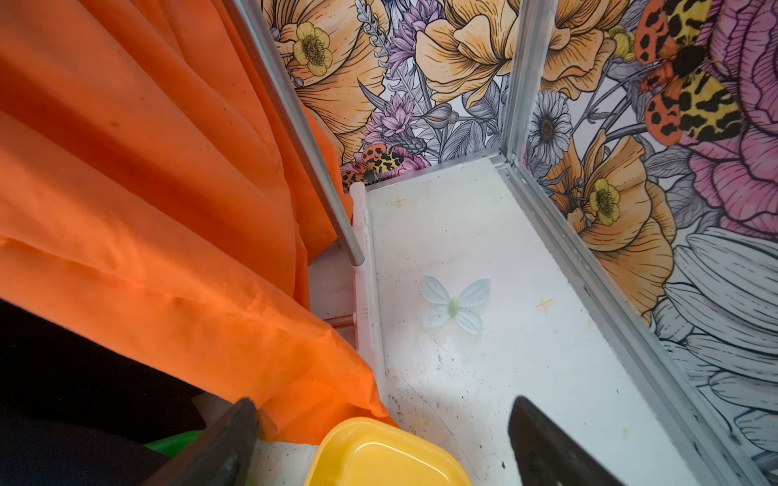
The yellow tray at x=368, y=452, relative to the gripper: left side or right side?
left
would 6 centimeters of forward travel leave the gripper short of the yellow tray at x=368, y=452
yes
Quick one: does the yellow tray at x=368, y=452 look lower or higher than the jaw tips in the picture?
lower
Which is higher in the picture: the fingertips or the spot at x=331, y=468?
the fingertips
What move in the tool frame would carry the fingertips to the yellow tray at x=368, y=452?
1.7 centimeters left / 25.1 centimeters down / 12.7 centimeters forward
